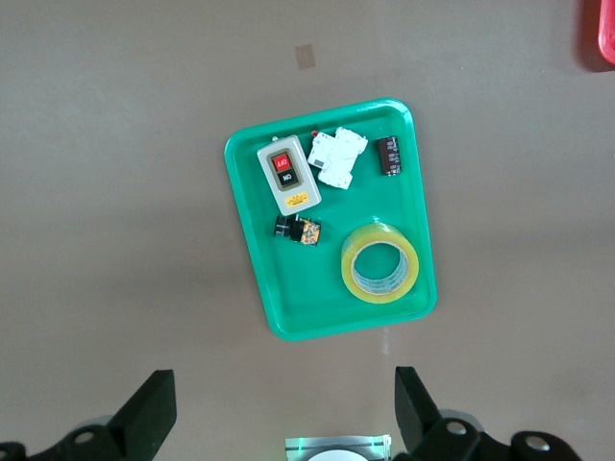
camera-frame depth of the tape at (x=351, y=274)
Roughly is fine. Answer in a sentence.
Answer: The distance from the camera to the tape at (x=351, y=274) is 54cm.
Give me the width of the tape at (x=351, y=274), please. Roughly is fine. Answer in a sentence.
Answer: In reality, the tape at (x=351, y=274) is 11cm wide.
